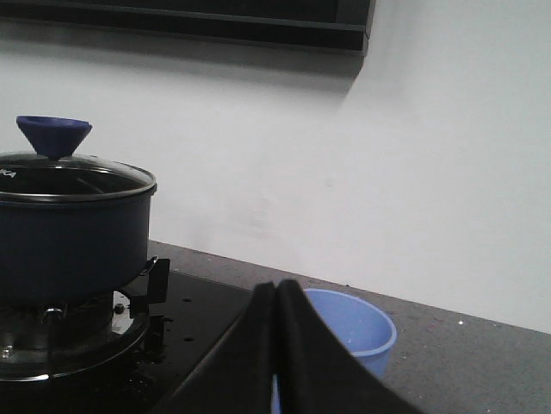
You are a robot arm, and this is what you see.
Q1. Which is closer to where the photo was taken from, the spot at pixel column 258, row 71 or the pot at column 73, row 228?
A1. the pot at column 73, row 228

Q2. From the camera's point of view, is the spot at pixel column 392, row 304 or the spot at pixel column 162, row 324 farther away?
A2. the spot at pixel column 392, row 304

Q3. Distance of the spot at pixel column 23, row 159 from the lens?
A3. ~36.0 cm

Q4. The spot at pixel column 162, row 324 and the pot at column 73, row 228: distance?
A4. ~15.9 cm

